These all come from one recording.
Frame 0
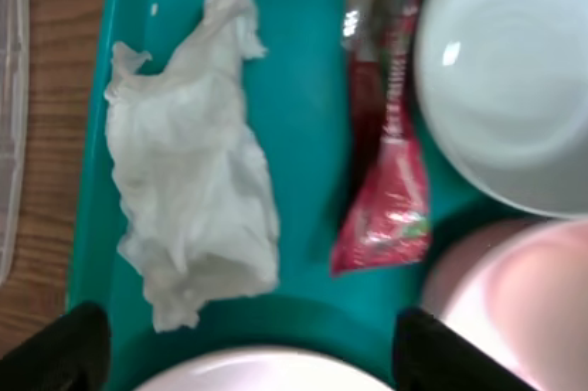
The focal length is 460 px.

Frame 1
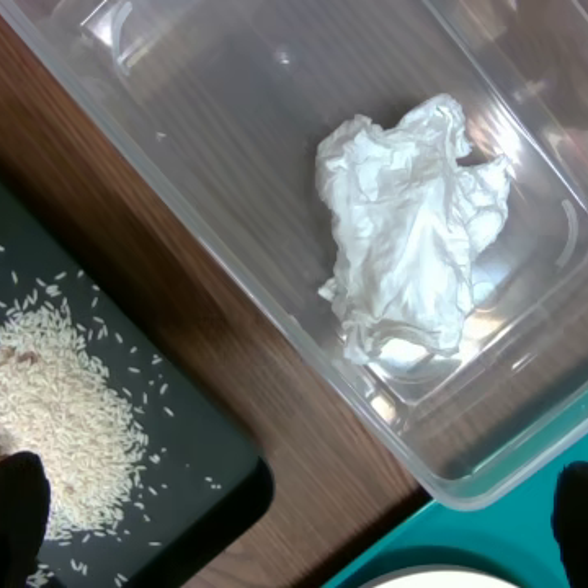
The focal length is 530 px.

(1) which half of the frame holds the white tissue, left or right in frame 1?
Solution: right
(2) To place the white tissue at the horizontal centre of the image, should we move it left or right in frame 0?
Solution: right
